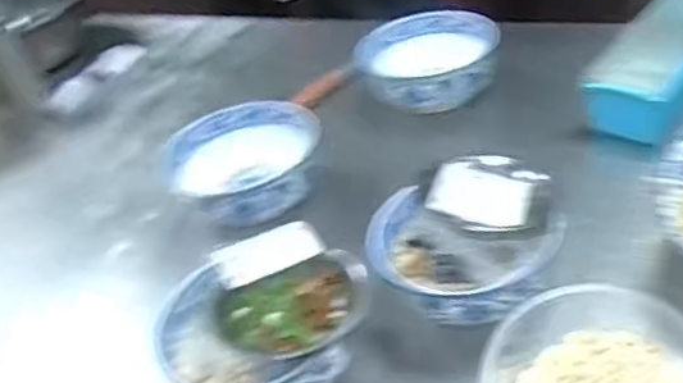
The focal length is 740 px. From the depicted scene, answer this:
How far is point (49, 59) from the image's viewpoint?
127.6 centimetres

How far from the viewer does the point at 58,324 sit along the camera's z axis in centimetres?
110.0

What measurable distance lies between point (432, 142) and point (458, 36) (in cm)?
14.5

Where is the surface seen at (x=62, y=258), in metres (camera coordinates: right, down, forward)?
(-0.359, 0.089, 1.074)

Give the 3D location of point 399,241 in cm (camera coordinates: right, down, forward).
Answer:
(5.8, 4.8, 71.6)

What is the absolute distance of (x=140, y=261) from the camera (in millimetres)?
1138

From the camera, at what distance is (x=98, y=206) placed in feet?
3.575

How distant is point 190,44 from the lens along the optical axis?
4.293 feet

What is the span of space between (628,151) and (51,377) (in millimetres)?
836

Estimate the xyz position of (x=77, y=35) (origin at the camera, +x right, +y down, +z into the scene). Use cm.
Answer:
(-42.3, -25.8, 133.7)

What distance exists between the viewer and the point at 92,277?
44.00 inches

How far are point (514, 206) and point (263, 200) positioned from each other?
0.966 ft

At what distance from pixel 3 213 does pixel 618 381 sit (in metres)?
0.837

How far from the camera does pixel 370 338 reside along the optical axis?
0.734 m

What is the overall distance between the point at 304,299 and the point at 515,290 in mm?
180

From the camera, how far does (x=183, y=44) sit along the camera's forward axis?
1.305m

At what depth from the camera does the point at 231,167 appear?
953 mm
